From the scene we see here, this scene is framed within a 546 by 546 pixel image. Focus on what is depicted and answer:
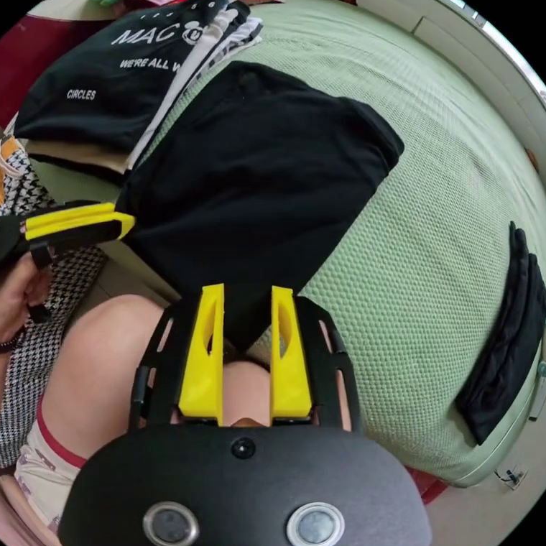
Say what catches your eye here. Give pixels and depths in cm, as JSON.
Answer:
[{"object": "green bed cover", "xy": [421, 247], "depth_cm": 22.0}]

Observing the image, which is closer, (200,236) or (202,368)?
(202,368)

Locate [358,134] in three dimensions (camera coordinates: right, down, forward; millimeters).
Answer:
(104, -165, 201)

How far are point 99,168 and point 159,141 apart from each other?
90mm

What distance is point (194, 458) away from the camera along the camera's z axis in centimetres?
3.5

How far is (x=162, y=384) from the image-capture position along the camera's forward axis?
0.058 meters

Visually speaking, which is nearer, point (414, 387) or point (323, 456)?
point (323, 456)

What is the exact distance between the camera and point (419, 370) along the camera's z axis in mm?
197

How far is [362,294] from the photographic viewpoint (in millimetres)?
205

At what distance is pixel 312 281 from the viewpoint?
204 mm

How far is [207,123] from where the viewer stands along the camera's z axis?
200 millimetres

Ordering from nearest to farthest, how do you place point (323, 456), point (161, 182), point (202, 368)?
point (323, 456), point (202, 368), point (161, 182)

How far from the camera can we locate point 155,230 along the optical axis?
196mm

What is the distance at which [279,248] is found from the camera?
204 mm

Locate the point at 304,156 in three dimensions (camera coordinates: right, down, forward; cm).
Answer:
(3.7, -12.8, 20.5)

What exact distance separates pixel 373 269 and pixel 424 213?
0.121 meters

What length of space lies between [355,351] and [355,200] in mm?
163

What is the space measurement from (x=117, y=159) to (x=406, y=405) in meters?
0.478
